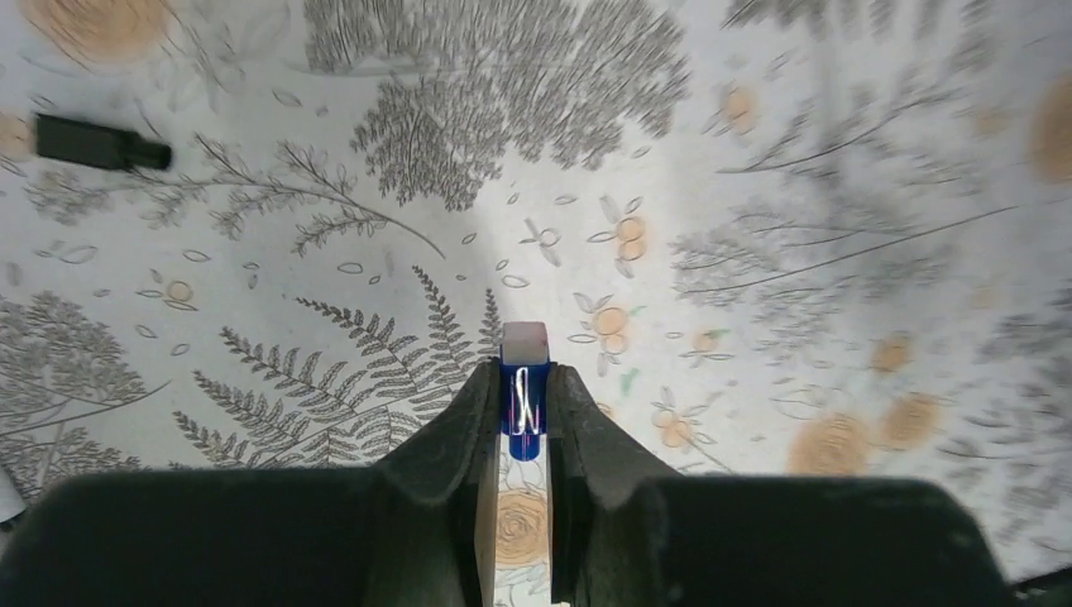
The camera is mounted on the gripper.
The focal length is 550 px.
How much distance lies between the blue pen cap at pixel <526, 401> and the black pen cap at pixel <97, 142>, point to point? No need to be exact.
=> 0.15 m
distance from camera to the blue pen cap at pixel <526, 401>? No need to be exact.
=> 0.13 m
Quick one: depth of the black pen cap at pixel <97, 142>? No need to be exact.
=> 0.16 m
